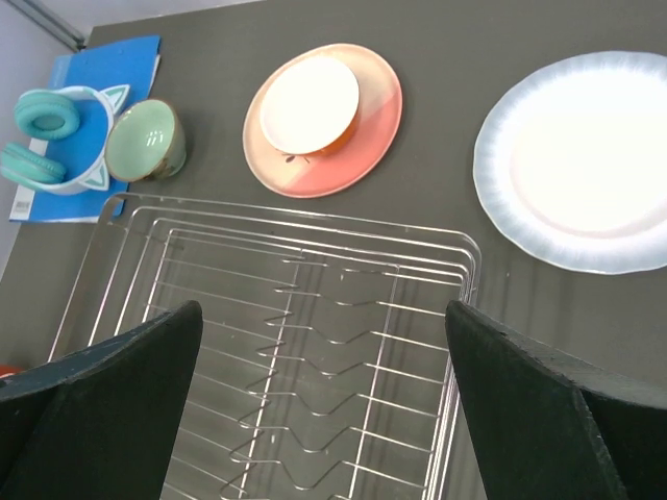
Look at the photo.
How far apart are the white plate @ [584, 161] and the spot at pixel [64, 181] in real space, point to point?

It's about 72.2 cm.

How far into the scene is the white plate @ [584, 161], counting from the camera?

I'd say 37.3 cm.

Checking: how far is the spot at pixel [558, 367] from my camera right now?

8.7 cm.

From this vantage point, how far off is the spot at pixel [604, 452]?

Looks like 6.4 cm.

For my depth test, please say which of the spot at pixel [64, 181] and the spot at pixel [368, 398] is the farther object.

The spot at pixel [64, 181] is farther.

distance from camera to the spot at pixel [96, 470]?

Roughly 8.1 cm from the viewpoint.

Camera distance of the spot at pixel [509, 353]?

About 9.8 cm from the camera.

